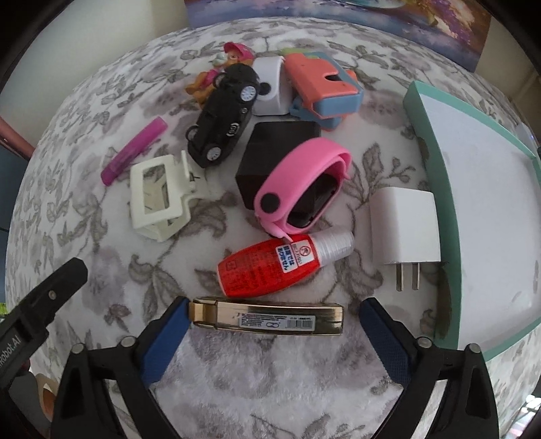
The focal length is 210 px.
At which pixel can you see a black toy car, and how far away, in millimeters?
[223, 115], 108 millimeters

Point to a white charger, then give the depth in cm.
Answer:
(404, 230), 9.4 cm

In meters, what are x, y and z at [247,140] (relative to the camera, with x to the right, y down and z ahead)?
(-0.020, -0.073, 0.142)

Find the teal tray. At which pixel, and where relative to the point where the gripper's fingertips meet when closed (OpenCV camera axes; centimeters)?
(436, 169), offset (11.2, -8.4, -2.3)

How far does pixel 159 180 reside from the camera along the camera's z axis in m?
0.141

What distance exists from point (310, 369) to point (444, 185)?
145mm

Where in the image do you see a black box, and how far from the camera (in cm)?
[271,149], 10.1 cm

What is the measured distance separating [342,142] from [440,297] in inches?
5.26

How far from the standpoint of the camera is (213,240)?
12.8cm

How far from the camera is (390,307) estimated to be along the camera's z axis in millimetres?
111

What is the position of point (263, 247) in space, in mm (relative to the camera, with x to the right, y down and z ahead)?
(-5, 5, 108)

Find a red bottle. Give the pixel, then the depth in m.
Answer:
(271, 267), 0.103 m

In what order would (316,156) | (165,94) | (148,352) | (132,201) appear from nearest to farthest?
(148,352)
(316,156)
(132,201)
(165,94)

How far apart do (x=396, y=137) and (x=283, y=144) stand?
0.348 feet

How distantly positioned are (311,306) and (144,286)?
11.4 cm

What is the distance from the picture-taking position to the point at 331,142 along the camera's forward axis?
89 mm

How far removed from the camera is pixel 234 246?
12.6 cm

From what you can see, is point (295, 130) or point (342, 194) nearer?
point (295, 130)

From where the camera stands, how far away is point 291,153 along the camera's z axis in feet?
0.268

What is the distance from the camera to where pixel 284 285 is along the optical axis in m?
0.106

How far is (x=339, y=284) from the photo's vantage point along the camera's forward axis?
0.383 ft

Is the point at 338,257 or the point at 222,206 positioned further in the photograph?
the point at 222,206

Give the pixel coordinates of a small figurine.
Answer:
[233, 56]
